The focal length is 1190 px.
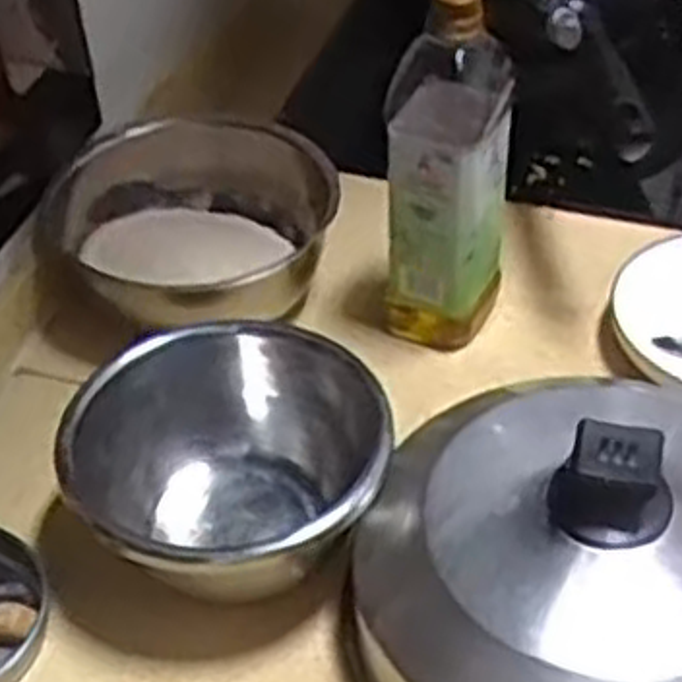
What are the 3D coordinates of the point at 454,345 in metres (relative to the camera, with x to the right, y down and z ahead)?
(0.086, 0.004, 0.896)

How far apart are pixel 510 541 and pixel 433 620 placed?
0.200 ft

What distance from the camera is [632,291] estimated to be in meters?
0.92

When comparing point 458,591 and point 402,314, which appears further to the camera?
point 402,314

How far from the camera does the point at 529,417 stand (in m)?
0.72

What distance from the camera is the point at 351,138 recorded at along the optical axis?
121.9 cm

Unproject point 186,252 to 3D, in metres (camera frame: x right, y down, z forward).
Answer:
(-0.119, -0.067, 0.947)

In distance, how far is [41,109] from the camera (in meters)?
0.99

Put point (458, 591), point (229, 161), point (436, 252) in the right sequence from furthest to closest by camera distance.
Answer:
point (229, 161) → point (436, 252) → point (458, 591)

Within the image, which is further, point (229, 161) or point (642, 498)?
point (229, 161)

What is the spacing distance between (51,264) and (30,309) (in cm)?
3.7

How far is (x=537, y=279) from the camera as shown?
0.94m

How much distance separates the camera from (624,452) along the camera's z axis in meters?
0.62

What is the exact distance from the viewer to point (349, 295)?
970mm

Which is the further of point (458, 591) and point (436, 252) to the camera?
point (436, 252)

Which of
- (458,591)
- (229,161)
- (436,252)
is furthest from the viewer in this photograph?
(229,161)

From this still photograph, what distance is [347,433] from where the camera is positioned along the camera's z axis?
79.8cm

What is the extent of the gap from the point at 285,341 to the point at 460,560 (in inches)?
8.62

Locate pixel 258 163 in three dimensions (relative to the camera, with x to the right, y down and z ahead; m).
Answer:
(-0.064, -0.138, 0.965)

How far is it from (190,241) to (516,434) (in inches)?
14.38

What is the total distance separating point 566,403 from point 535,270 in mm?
244

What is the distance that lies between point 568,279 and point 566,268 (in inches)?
0.60

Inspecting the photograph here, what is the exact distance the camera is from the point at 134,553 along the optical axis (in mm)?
648
